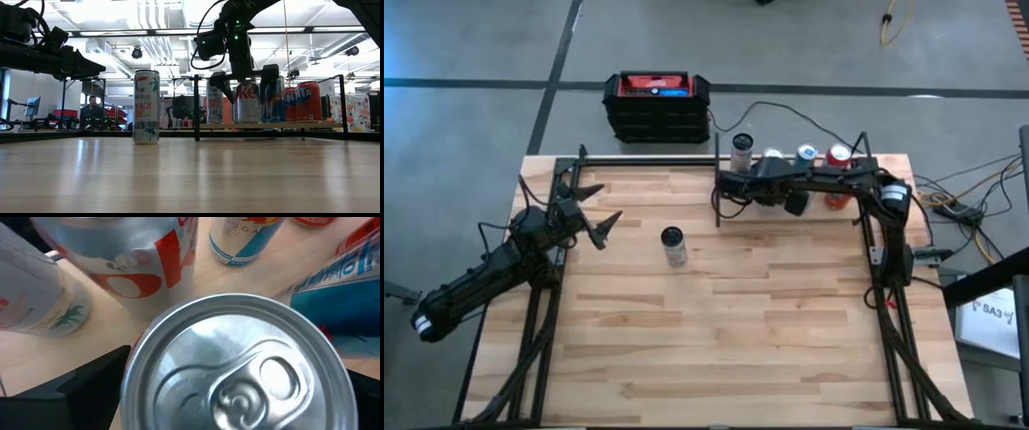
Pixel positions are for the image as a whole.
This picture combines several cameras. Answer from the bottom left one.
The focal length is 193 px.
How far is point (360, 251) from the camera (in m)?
0.072
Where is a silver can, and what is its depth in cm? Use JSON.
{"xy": [237, 365], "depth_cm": 5.9}
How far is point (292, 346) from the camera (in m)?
0.063
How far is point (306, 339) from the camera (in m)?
0.063
